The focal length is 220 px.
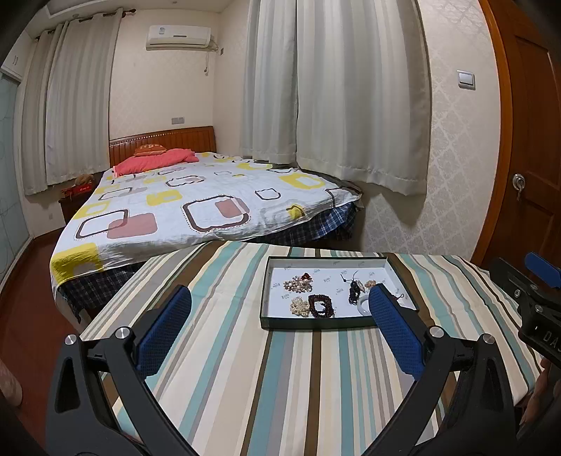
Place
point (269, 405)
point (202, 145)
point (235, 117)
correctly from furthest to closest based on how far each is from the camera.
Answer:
1. point (202, 145)
2. point (235, 117)
3. point (269, 405)

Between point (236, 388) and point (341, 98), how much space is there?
1.212m

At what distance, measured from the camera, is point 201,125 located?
250.8cm

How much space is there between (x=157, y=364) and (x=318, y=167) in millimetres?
1316

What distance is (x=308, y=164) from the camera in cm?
135.1

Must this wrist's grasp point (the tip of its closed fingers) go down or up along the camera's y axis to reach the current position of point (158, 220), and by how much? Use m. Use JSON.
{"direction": "up", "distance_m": 0.056}

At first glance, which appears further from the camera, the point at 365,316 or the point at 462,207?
the point at 462,207

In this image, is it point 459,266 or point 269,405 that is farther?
point 459,266

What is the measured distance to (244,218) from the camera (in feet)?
2.805

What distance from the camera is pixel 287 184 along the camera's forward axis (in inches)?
45.12

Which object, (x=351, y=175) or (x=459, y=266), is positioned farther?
(x=351, y=175)

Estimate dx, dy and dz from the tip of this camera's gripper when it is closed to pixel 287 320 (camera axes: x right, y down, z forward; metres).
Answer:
(0.012, 0.134, 0.234)

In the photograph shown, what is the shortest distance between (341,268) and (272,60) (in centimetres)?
155.2

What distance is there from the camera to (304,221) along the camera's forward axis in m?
0.974

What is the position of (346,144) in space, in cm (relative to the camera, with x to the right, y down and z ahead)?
(34.4, -42.6, 102.8)

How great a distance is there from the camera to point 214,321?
0.387 m

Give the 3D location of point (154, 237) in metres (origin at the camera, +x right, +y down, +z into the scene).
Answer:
(-0.415, 0.037, 0.623)

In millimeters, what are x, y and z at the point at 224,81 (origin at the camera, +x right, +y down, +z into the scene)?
(-683, -1771, 2140)

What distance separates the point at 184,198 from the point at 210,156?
1.595 metres

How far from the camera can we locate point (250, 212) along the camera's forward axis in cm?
89.1

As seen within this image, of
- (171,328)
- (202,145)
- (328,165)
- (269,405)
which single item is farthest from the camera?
(202,145)

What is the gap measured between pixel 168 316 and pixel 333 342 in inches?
13.75

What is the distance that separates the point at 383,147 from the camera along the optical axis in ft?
3.069

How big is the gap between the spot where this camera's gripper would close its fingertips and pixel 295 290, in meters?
0.370

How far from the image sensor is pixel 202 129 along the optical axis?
248.1cm

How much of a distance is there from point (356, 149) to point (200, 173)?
1058 mm

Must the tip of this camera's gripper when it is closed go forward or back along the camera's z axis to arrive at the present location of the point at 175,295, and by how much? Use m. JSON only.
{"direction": "back", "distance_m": 0.037}
